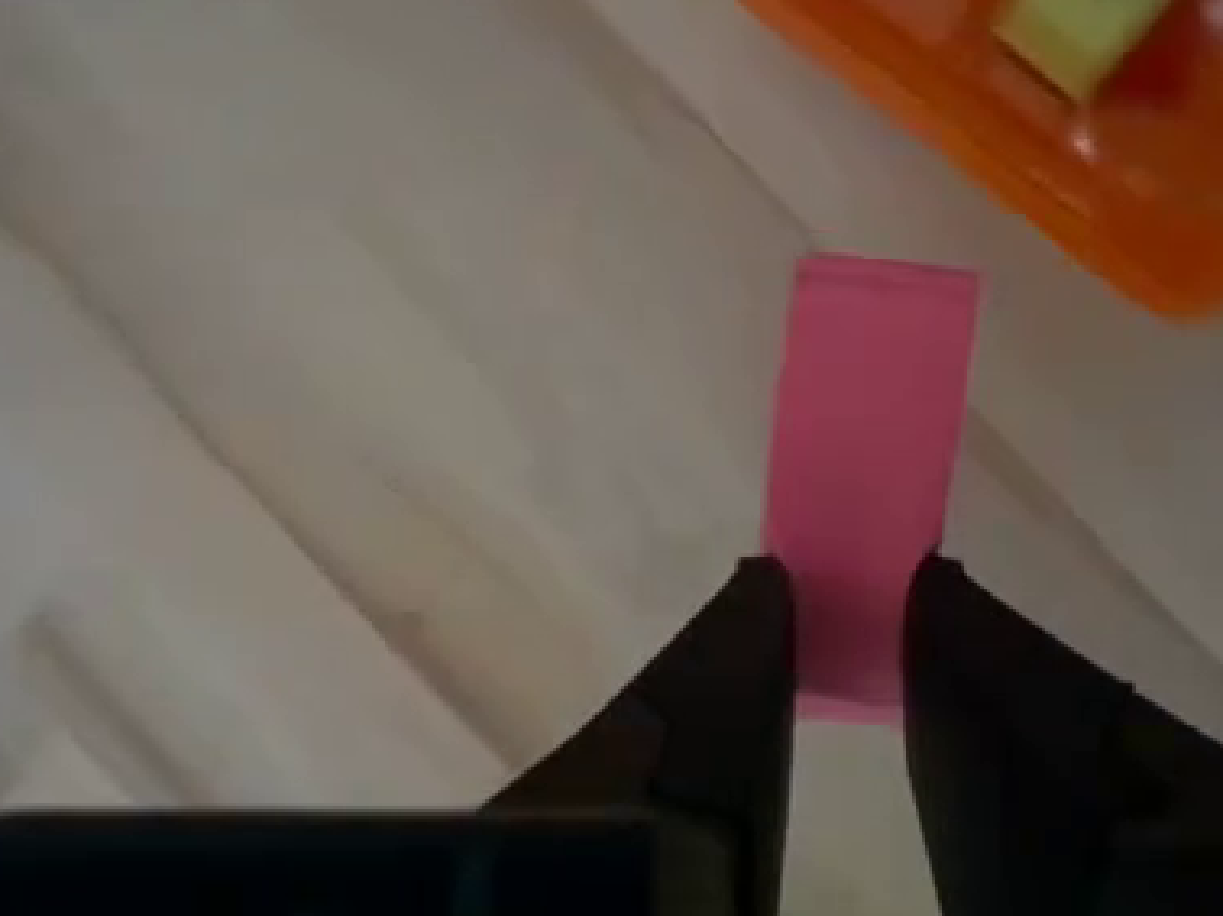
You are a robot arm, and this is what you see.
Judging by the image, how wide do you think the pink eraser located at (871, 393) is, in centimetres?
1.8
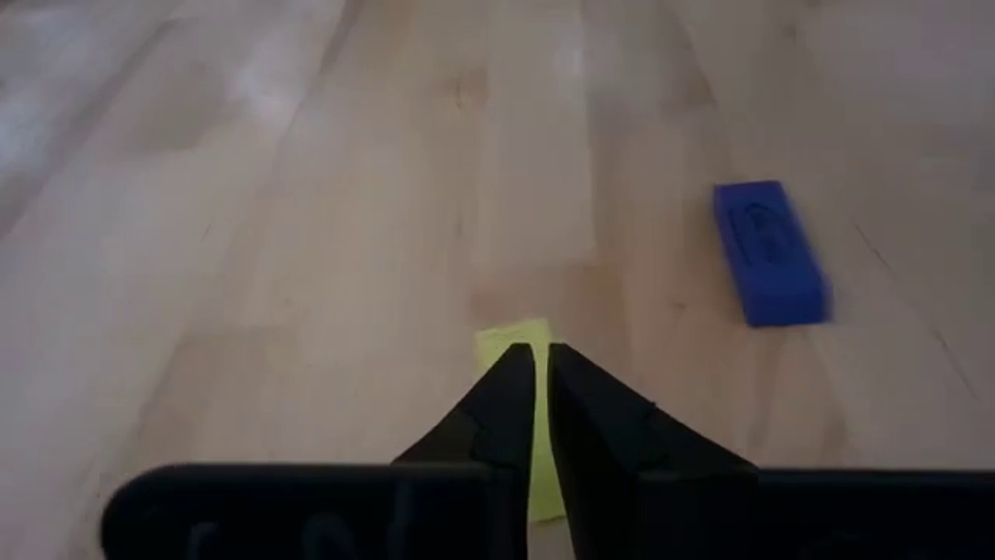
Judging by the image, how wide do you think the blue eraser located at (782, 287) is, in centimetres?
2.3
